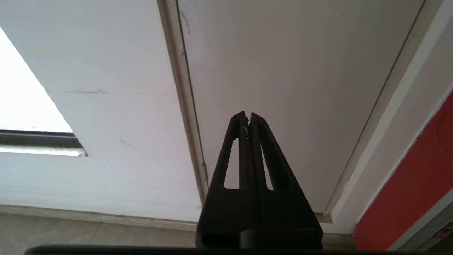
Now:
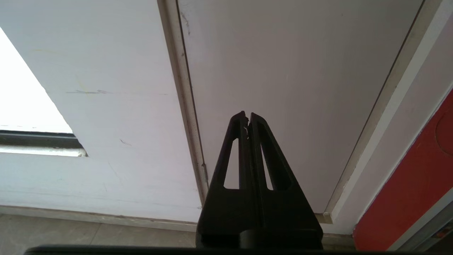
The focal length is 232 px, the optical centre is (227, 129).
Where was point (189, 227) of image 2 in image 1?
[189, 227]
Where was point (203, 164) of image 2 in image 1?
[203, 164]
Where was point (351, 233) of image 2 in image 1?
[352, 232]
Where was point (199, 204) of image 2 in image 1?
[199, 204]
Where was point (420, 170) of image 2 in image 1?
[421, 170]
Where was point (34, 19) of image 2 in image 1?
[34, 18]
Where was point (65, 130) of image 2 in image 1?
[65, 129]
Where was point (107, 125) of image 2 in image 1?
[107, 125]
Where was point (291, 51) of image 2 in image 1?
[291, 50]
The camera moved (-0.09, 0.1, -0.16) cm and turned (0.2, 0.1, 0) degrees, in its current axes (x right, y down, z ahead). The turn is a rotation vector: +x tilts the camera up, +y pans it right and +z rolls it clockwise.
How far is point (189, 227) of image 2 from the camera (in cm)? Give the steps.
In image 1: (189, 227)
Lens distortion: small
Without the rotation = (189, 227) rotated by (-0.2, -0.1, 0) degrees = (189, 228)
Parallax in y = 228 - 227 = 1 px, too small to triangulate
Estimated depth ≈ 113.8 cm
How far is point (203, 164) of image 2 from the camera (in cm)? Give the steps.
In image 1: (203, 164)
Lens distortion: small
Without the rotation = (203, 164) rotated by (-0.2, -0.1, 0) degrees = (203, 165)
Parallax in y = 165 - 164 = 1 px, too small to triangulate
Estimated depth ≈ 86.7 cm
